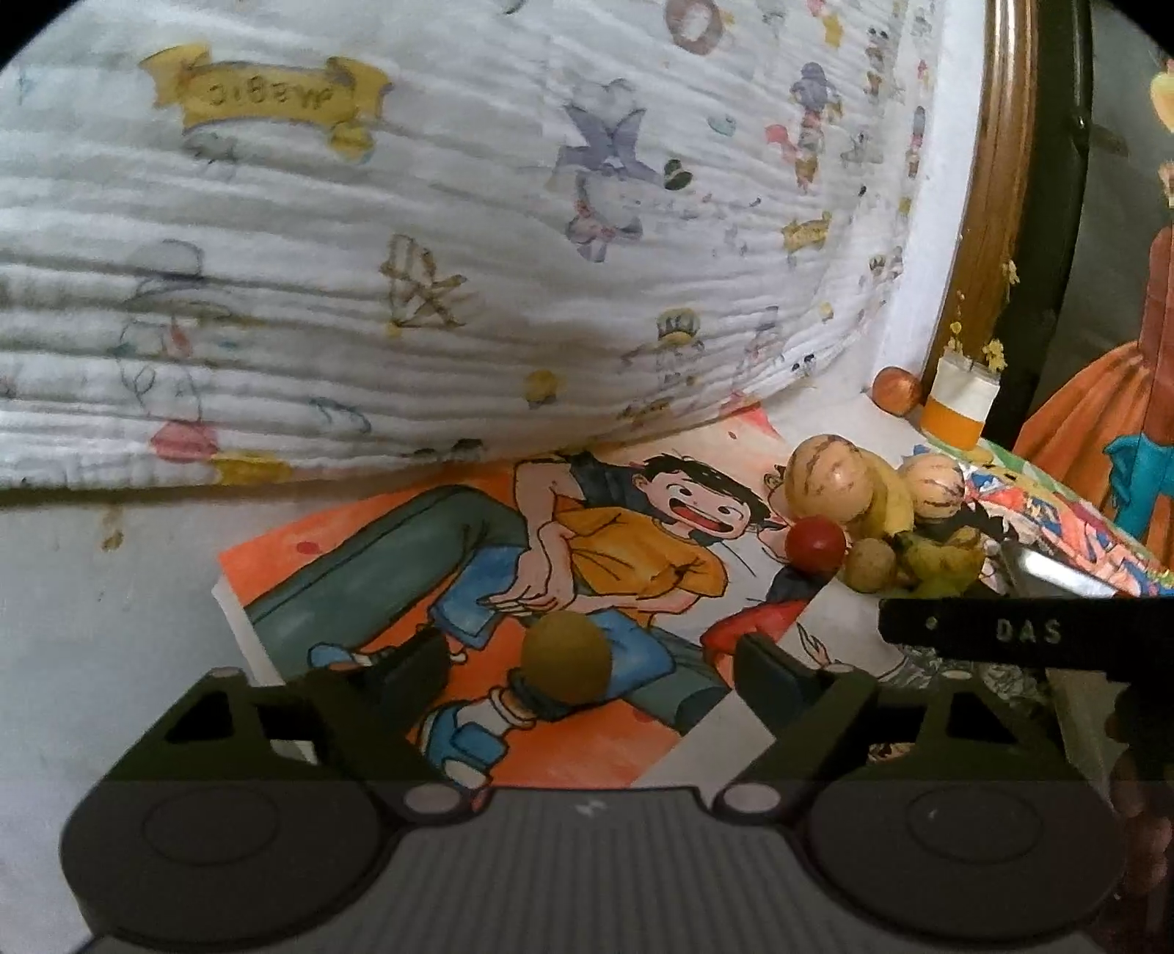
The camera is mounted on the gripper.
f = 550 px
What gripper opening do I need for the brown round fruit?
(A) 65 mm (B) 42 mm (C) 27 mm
C
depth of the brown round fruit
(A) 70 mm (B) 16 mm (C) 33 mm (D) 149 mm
D
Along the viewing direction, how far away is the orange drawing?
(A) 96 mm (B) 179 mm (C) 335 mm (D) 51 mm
B
